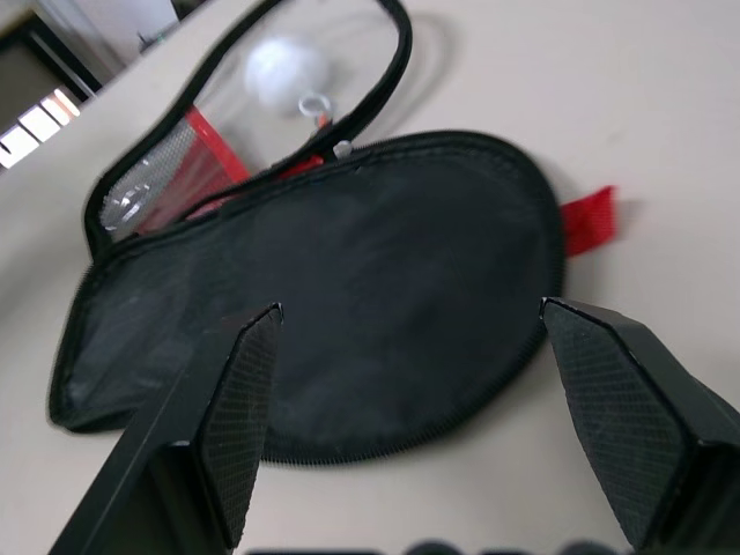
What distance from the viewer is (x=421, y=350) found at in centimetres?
17.2

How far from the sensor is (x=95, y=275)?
0.295m

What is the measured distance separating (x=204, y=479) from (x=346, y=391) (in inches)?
4.69

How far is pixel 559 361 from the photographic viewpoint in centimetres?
10.0

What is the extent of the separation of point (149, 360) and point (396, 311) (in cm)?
14.1

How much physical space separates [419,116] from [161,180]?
0.202 m

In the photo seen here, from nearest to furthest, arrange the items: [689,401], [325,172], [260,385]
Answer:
1. [689,401]
2. [260,385]
3. [325,172]

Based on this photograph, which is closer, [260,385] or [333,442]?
[260,385]

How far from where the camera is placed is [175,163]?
346mm

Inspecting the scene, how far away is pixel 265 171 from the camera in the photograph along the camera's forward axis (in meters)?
0.266

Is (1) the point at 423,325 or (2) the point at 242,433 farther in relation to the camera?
(1) the point at 423,325

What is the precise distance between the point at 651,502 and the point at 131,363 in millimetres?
248

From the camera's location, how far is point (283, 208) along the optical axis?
251 millimetres

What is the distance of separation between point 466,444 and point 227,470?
4.38 inches

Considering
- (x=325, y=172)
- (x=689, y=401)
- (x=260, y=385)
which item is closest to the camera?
(x=689, y=401)

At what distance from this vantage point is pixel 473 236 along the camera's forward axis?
0.185 meters

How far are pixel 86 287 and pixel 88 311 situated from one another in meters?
0.017

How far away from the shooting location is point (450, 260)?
0.185m

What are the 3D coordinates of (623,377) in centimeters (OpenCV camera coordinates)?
(4.2, 1.6, 7.3)

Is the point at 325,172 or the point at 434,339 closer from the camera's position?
the point at 434,339

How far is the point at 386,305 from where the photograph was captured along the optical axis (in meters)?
0.191

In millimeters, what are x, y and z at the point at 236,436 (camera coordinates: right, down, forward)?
(-20, 25, 72)

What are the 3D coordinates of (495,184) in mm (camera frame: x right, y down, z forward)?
(56, -40, 195)
